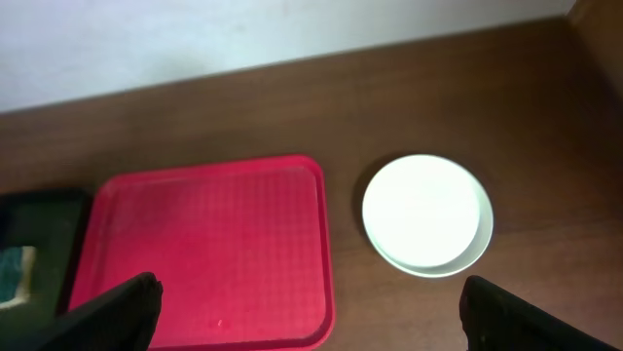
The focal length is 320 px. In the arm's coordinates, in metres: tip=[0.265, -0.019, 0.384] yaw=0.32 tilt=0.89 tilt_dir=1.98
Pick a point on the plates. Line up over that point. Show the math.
Plates: at (427, 214)
Going straight down, the gripper lands at: (339, 321)
Offset right in the picture ≈ 0.142 m
Offset up in the picture ≈ 0.153 m
Picture right, in the arm's axes = (cos(yaw), sin(yaw)) = (cos(0.32), sin(0.32)) = (0.949, 0.315)
Picture up, in the arm's axes = (-sin(yaw), cos(yaw)) = (-0.315, 0.949)
Move = offset right × picture right + offset up × picture up = 0.142 × (0.949, 0.315) + 0.153 × (-0.315, 0.949) = (0.087, 0.190) m
Goal = tip + move = (0.265, -0.019) + (0.087, 0.190) = (0.352, 0.171) m
Length of the move = √(0.087² + 0.190²) = 0.209 m
Lined up already (within 0.02 m)? 0.209 ≥ 0.02, so no
